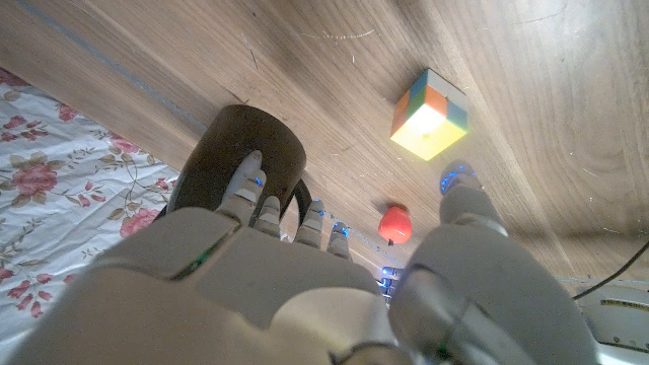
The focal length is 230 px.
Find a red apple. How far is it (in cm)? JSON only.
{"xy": [394, 221], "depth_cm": 39.2}
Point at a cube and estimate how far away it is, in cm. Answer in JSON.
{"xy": [430, 114], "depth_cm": 19.3}
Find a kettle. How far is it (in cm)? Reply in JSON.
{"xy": [235, 160], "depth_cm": 28.0}
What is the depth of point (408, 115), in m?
0.209
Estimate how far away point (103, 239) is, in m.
0.470
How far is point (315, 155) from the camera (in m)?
0.365
